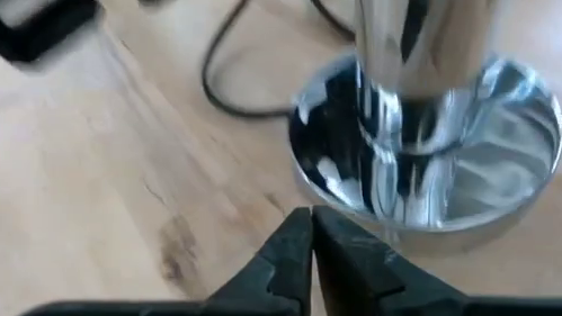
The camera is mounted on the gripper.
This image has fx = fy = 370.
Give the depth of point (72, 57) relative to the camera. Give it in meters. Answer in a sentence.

Looking through the camera, point (72, 57) is about 0.254 meters away.

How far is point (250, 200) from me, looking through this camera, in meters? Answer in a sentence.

The estimated depth of point (250, 200) from the camera is 0.153 meters.

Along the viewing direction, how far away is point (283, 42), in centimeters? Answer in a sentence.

Point (283, 42) sits 21.8 centimeters from the camera.

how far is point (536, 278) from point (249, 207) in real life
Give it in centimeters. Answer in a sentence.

Between point (249, 207) and point (536, 278), the distance is 10.2 centimeters.

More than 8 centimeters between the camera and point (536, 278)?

yes

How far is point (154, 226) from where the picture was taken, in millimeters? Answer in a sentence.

The distance from the camera to point (154, 226) is 154 millimeters.

